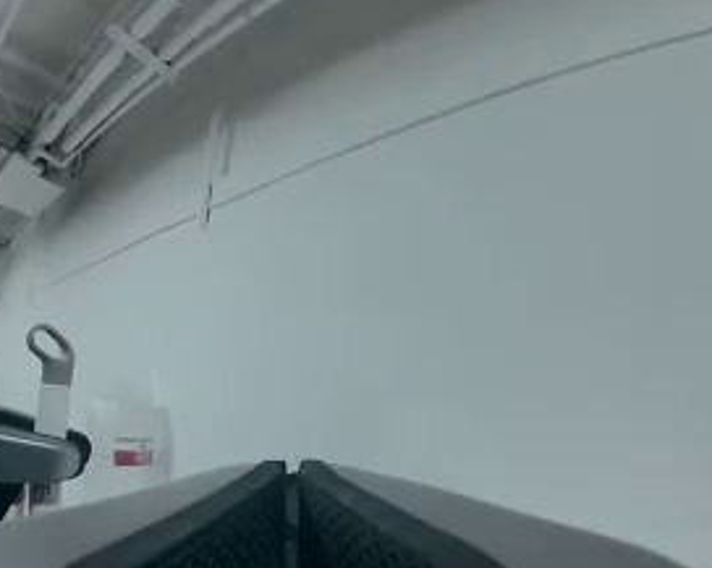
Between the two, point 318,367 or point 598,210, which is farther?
point 318,367

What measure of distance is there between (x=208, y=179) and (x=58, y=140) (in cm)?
133.7

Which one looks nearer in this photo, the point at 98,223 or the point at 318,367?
the point at 318,367

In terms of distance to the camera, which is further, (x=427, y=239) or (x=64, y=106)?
(x=64, y=106)

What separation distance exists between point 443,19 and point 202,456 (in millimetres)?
1783

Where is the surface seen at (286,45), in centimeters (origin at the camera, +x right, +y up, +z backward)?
(-31.7, 118.3, -175.7)

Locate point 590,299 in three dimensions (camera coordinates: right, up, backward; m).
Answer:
(0.510, -0.035, -0.816)

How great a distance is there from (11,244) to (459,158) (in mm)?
5314

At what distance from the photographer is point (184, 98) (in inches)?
86.03

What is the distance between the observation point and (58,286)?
2453 millimetres

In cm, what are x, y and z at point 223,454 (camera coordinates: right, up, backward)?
(-42.3, -56.6, -119.6)

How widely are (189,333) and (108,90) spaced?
1428 mm

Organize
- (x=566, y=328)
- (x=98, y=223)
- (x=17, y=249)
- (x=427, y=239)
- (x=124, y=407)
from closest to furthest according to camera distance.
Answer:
(x=566, y=328)
(x=427, y=239)
(x=124, y=407)
(x=98, y=223)
(x=17, y=249)

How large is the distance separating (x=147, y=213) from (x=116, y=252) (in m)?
0.336

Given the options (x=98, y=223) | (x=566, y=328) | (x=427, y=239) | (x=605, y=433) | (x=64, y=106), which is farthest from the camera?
(x=98, y=223)

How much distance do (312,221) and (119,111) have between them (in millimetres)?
1444

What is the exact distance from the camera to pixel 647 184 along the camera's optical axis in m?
0.809

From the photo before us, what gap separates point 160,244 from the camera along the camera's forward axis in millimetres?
1789

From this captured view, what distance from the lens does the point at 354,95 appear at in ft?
4.564

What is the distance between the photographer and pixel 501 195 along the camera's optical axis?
39.10 inches

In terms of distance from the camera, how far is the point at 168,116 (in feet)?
7.311

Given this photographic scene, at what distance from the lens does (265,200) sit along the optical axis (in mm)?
1461

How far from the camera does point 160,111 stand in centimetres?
231.9
